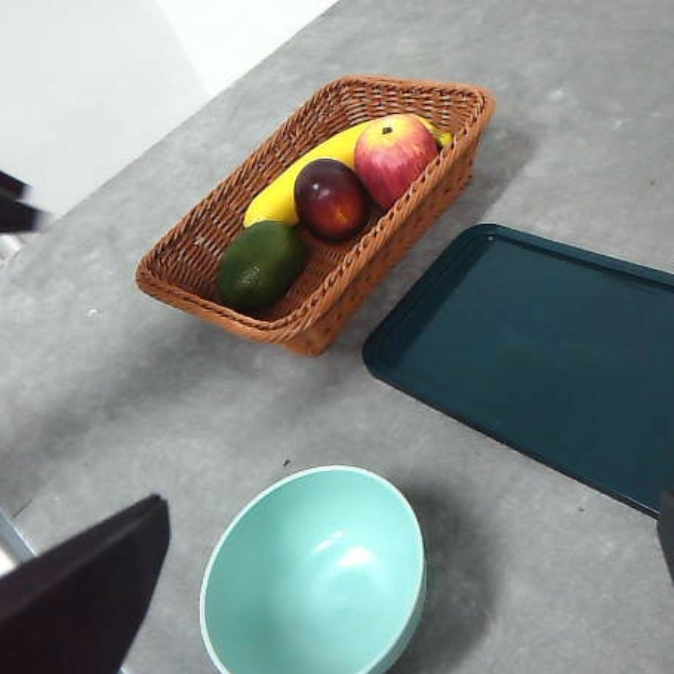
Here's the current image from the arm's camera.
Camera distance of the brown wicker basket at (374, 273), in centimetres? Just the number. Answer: 51.0
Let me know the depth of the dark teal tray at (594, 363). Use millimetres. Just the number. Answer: 430
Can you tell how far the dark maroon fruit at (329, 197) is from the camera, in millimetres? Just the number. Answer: 530
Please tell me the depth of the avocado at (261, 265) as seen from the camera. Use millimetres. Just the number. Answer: 526
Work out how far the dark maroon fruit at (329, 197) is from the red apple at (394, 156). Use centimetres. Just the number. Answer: 6.1
